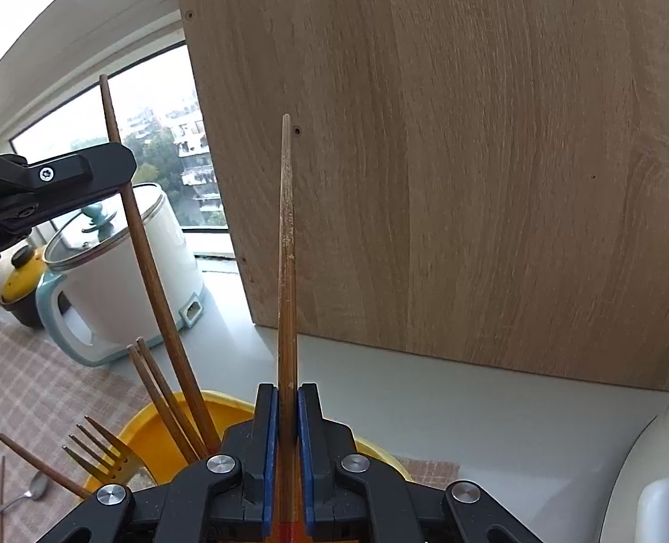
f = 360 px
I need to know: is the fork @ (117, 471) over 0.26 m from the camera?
no
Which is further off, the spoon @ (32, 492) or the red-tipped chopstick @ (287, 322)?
the spoon
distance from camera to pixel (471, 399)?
0.284 m
